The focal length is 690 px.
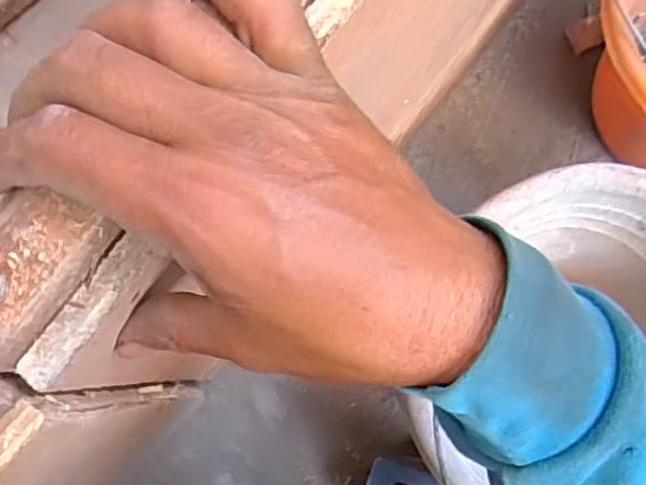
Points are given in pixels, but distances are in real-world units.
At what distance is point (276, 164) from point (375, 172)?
0.03 m

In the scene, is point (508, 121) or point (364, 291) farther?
point (508, 121)

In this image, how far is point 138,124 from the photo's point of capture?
7.63 inches

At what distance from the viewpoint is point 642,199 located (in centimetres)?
50.4

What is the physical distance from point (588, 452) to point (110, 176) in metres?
0.16

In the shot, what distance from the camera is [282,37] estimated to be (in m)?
0.21

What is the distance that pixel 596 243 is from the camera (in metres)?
0.57

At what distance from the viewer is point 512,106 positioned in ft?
2.23

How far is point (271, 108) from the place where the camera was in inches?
7.84

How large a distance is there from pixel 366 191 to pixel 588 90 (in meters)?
0.55

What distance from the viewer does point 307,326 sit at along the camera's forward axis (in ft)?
0.61

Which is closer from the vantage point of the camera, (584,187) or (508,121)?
(584,187)

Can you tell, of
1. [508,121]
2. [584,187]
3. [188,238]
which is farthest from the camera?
[508,121]

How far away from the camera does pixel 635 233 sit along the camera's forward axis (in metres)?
0.53

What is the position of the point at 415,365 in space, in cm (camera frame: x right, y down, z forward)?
(2.6, 3.5, 18.8)

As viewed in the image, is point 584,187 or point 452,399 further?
point 584,187

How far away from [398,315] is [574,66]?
1.891ft

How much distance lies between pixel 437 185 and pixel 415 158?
0.03m

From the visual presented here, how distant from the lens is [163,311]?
22.7 cm

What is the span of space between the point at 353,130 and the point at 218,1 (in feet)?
0.17

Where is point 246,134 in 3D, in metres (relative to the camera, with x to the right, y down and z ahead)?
(-0.020, -0.027, 0.192)

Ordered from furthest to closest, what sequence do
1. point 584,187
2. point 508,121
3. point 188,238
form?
point 508,121 → point 584,187 → point 188,238

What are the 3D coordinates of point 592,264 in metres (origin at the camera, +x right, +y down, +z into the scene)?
(0.224, 0.021, 0.579)
